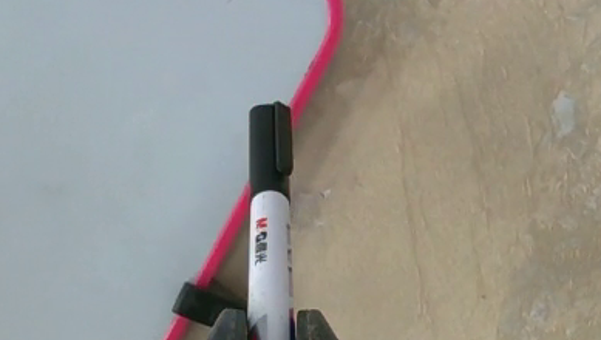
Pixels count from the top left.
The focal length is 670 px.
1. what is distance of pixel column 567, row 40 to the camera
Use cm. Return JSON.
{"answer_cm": 25.1}
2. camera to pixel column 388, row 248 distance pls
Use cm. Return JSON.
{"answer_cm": 26.2}
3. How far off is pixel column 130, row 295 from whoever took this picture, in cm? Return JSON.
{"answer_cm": 25.1}
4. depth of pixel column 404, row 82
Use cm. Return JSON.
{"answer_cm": 27.3}
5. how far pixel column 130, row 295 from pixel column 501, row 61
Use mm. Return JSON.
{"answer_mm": 165}
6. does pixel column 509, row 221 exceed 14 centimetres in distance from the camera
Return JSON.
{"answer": true}
